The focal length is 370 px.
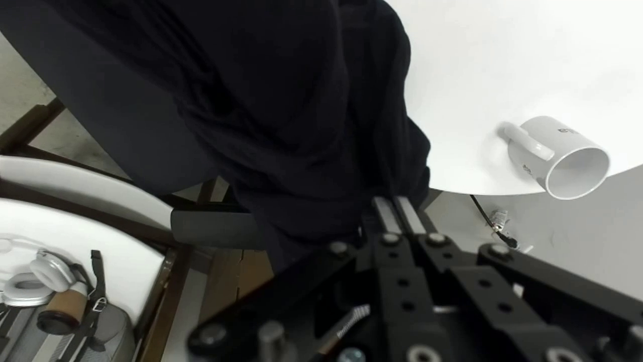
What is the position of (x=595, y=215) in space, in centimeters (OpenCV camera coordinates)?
(61.5, 7.7, 83.1)

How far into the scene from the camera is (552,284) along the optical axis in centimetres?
10.6

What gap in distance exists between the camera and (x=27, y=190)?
85.1 centimetres

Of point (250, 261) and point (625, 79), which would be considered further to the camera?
point (250, 261)

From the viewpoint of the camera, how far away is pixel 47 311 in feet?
2.73

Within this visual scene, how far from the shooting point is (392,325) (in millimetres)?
82

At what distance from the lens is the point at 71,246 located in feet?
2.66

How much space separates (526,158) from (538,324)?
0.47m

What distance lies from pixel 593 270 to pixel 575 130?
0.47 meters

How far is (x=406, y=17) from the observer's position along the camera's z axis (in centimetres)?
43.6

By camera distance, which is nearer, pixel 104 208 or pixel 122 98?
pixel 122 98

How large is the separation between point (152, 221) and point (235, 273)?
0.31 m

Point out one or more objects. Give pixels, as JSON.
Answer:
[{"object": "dark cloth", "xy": [301, 111]}]

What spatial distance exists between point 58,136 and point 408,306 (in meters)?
1.63

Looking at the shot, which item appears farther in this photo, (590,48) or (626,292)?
(626,292)

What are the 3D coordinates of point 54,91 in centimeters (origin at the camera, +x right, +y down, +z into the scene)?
(-55.4, -18.7, 76.5)

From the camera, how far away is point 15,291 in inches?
32.74

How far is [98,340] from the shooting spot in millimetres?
910
